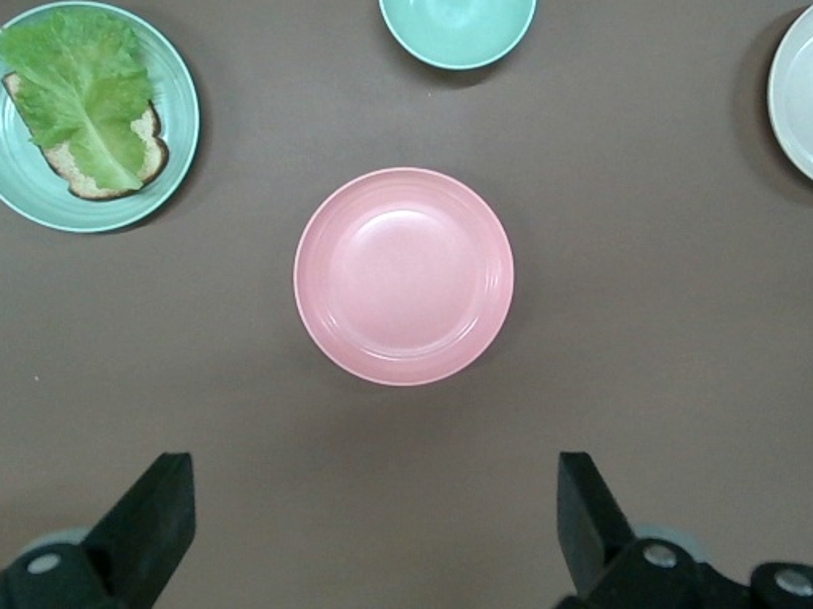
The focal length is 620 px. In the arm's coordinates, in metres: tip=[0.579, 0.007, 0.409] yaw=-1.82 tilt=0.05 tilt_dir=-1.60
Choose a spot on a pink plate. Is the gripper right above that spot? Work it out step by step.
Pink plate: pixel (405, 262)
Spot straight below the gripper: (382, 267)
Gap right in the picture ≈ 0.022 m
Gap up in the picture ≈ 0.004 m
Picture right, in the arm's axes = (cos(yaw), sin(yaw)) = (cos(-1.82), sin(-1.82)) = (-0.247, -0.969)
Picture up, in the arm's axes = (-sin(yaw), cos(yaw)) = (0.969, -0.247)
Move = gap right · picture right + gap up · picture up = 0.022 · (-0.247, -0.969) + 0.004 · (0.969, -0.247) = (-0.002, -0.022) m
Target = tip + move = (0.579, 0.007) + (-0.002, -0.022) = (0.577, -0.015) m
Distance to move = √((-0.002)² + (-0.022)²) = 0.022 m
Lined up (within 0.02 m)? 0.022 ≥ 0.02, so no
